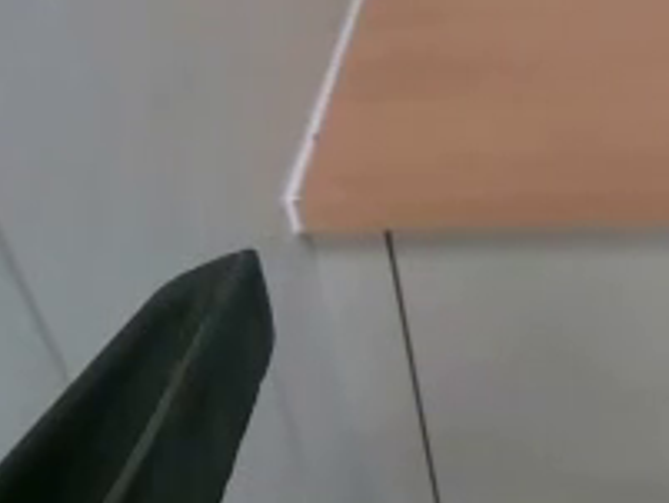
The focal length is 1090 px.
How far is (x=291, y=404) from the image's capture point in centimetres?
44.3

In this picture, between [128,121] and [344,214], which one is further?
[344,214]

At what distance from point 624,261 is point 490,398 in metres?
0.107

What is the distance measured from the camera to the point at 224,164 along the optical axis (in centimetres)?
39.1

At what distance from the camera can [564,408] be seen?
523 millimetres

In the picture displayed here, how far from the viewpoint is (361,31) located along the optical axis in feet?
1.847

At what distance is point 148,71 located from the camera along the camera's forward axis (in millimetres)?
336

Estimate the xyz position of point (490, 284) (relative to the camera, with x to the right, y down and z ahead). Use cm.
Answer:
(6.9, 1.4, 47.7)

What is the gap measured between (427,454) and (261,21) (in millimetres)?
240

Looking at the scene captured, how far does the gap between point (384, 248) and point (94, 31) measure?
19.1 centimetres

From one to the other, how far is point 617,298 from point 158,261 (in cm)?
22.0

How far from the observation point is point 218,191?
383mm

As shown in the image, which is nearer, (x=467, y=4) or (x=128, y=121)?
(x=128, y=121)

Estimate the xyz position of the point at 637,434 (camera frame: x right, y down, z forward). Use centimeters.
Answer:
(15.2, 9.3, 53.0)

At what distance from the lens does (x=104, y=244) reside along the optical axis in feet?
1.009

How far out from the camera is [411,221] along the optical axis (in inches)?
17.52

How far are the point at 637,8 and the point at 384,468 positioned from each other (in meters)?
0.272

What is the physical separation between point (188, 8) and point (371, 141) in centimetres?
12.5

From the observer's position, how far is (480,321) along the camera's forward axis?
0.492 m

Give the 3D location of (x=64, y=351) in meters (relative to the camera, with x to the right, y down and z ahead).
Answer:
(-0.063, 0.025, 0.286)

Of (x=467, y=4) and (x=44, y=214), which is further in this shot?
(x=467, y=4)
